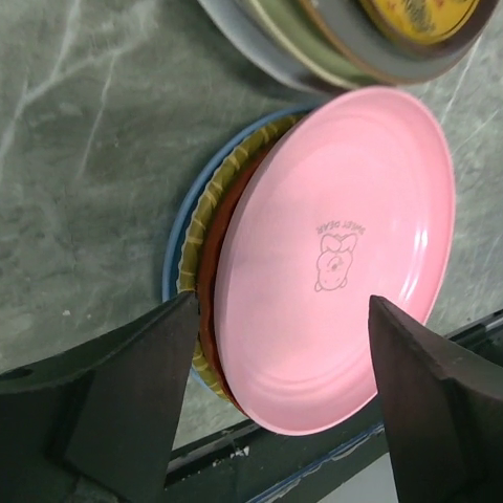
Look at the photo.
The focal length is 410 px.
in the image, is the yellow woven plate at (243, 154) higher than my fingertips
Yes.
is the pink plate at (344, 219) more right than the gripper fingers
Yes.
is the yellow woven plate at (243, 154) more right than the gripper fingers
No.
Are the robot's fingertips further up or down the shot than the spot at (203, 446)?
Up.
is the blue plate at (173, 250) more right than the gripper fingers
No.
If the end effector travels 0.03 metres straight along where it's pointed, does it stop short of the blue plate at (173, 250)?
Yes.
